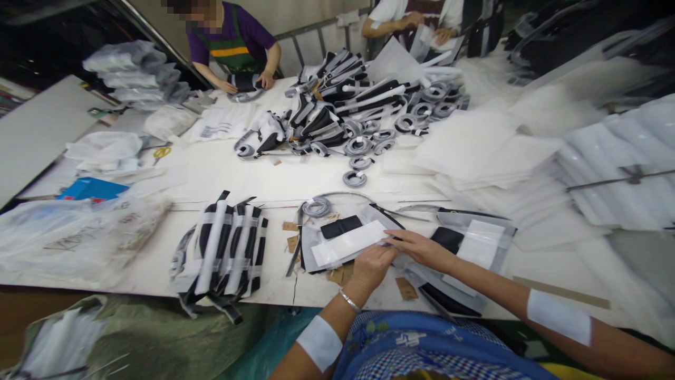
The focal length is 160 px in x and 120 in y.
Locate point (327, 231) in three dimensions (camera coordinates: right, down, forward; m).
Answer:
(-0.018, 0.168, 0.511)

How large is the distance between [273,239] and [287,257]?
3.89 inches

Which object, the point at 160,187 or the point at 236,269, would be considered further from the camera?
the point at 160,187

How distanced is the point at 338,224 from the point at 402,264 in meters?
0.224

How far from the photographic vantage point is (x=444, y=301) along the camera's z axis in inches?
15.38

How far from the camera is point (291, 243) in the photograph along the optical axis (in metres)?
0.565

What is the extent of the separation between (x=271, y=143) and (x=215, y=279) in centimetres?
66.0

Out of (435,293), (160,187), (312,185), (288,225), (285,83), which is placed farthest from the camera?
(285,83)

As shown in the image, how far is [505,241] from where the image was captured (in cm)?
41.0

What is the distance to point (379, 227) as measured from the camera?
463 mm

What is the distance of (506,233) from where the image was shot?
413 mm

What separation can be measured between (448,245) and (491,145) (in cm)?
41.4

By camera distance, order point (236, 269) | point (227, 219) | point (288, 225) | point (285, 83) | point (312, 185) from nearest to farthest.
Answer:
1. point (236, 269)
2. point (227, 219)
3. point (288, 225)
4. point (312, 185)
5. point (285, 83)

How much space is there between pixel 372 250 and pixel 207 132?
1240mm

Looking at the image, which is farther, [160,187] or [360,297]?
[160,187]

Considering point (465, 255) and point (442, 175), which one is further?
point (442, 175)

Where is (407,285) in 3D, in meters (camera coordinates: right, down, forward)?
(0.206, 0.349, 0.453)

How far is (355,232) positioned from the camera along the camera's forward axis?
1.563 feet

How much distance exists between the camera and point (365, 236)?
45.5cm

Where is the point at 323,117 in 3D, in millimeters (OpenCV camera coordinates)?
(-40, -399, 678)

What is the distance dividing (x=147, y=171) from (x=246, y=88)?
964 millimetres

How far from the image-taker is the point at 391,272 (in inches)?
18.65

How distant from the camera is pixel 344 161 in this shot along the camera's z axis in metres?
0.722
